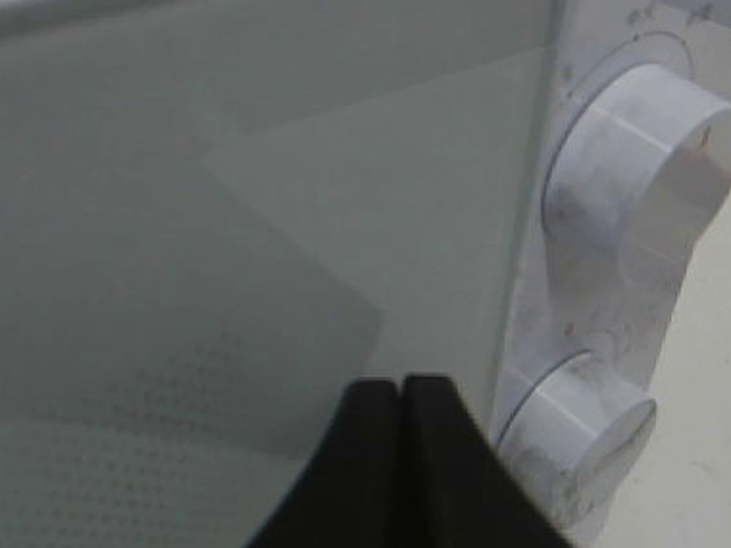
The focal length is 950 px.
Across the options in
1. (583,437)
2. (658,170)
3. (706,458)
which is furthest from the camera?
(706,458)

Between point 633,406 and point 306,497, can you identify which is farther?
point 633,406

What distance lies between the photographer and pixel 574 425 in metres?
0.213

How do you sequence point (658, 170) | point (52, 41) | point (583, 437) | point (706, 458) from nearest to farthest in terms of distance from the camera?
point (52, 41) → point (658, 170) → point (583, 437) → point (706, 458)

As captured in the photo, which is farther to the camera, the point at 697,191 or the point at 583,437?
the point at 583,437

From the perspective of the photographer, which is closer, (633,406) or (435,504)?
(435,504)

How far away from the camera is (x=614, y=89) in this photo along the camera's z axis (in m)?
0.171

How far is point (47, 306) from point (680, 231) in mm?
130

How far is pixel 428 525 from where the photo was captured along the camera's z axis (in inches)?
3.44

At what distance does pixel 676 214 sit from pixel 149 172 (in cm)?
11.7

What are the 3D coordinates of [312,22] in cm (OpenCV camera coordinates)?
(-0.5, -2.5, 9.1)

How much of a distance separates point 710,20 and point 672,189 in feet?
0.141

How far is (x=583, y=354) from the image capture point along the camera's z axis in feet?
0.748

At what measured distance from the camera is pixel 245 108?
92mm

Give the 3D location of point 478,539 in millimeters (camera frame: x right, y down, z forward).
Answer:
(10, 22, 83)

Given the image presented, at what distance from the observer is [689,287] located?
17.97 inches

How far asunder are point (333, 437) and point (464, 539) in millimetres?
23

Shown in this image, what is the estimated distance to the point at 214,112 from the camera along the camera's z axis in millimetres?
90

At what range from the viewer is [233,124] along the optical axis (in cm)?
9.2

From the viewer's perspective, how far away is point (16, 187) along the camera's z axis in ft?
0.267

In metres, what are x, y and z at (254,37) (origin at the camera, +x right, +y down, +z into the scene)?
(-0.010, -0.022, 0.088)

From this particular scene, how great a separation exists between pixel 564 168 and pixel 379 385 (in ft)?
0.238

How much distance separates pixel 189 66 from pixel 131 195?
13mm
